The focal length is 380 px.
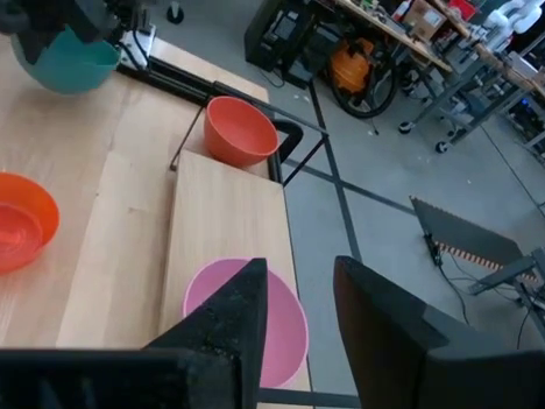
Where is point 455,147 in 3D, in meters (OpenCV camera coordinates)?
(2.067, -0.644, 4.290)

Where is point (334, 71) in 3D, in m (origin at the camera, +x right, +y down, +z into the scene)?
(0.537, -1.151, 3.282)

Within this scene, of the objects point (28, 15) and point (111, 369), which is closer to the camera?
point (111, 369)

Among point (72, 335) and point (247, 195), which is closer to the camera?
point (72, 335)

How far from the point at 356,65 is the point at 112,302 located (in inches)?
125.70

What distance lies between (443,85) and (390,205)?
1.86 metres

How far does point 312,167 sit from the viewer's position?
2.50 meters

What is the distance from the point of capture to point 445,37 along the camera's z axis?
3513 millimetres

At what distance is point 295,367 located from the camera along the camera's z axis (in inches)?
15.47

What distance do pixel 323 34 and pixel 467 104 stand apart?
6.490 ft

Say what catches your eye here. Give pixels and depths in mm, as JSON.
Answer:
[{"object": "teal bowl", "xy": [69, 63], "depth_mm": 514}]

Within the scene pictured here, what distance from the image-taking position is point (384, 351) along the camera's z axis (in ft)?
0.24

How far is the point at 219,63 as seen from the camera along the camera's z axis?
2.69 metres

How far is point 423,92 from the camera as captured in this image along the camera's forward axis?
163.47 inches

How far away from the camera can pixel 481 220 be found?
3.40 metres

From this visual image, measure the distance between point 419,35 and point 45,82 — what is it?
351.0 cm

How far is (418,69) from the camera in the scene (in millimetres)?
3785

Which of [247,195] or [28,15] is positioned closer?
[28,15]
